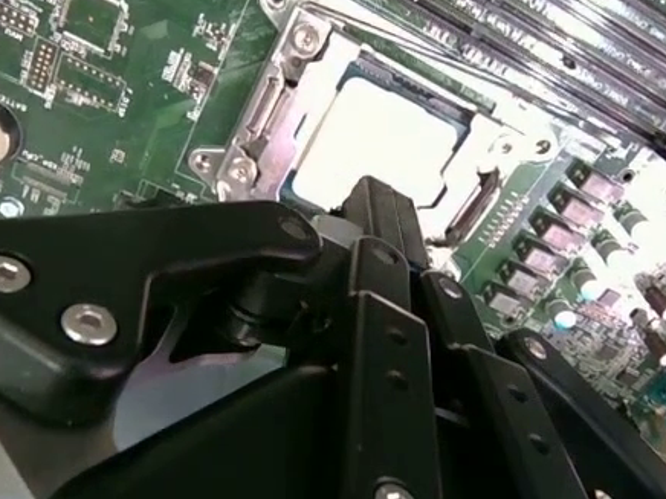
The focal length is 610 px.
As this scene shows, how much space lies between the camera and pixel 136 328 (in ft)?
0.252

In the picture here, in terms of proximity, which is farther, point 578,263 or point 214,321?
point 578,263

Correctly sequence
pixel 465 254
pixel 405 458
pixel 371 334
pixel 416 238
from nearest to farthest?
1. pixel 405 458
2. pixel 371 334
3. pixel 416 238
4. pixel 465 254

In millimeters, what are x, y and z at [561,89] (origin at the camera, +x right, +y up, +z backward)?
(70, 49, -185)

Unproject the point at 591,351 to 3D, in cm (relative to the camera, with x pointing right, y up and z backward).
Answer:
(10.3, -4.1, -23.9)

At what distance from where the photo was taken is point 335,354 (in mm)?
94

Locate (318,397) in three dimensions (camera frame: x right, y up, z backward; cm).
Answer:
(-0.2, -2.1, -8.6)

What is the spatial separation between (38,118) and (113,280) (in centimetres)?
13.7

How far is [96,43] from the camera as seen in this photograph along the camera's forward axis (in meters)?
0.181

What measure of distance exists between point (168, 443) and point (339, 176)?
134mm

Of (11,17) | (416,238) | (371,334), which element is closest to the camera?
(371,334)

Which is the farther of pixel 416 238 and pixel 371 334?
pixel 416 238

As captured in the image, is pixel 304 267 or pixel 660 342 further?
pixel 660 342

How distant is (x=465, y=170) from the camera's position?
19.3 cm

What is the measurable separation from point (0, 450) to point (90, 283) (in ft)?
0.074

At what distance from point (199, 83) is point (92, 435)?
136 millimetres

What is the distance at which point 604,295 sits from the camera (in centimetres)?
22.5

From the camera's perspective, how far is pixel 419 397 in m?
0.084

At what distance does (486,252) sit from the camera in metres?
0.216

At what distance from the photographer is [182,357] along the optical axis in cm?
10.3

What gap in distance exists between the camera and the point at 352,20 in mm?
166

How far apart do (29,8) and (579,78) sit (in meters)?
0.165
